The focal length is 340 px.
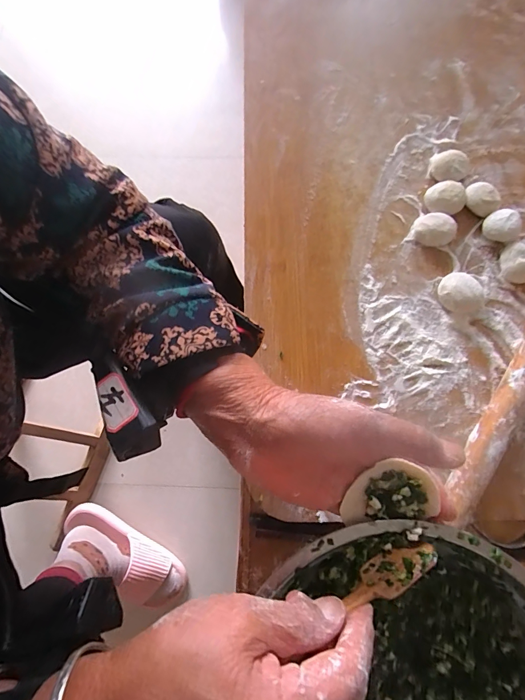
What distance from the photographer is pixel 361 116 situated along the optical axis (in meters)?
0.367

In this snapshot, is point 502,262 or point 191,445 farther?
point 191,445

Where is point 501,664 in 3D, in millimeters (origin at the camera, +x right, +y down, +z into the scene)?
(175, 230, 250)

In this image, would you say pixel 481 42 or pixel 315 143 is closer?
pixel 315 143

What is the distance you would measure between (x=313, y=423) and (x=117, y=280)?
0.506ft

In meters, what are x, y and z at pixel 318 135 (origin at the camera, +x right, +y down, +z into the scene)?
(0.059, -0.226, 0.360)

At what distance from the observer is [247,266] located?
1.079 feet

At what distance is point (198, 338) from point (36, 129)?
0.147m

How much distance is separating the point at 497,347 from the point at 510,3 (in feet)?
1.362

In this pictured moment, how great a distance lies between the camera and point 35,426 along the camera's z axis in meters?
0.626

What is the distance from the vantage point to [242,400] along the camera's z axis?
20.4 centimetres

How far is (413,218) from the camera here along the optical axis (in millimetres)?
336

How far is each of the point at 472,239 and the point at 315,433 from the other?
271mm

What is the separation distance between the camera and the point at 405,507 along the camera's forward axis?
0.231 meters

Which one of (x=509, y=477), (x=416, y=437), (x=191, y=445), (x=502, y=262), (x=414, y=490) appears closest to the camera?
(x=416, y=437)

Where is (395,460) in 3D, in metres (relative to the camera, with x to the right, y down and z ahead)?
(0.088, 0.074, 0.227)

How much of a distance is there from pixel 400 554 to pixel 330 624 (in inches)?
2.76

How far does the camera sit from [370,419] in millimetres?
188

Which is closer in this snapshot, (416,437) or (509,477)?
(416,437)

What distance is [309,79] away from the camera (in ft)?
1.228

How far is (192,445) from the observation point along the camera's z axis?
2.374ft

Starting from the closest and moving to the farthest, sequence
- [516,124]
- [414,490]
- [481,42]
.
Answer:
[414,490] < [516,124] < [481,42]

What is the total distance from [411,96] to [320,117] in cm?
10.8
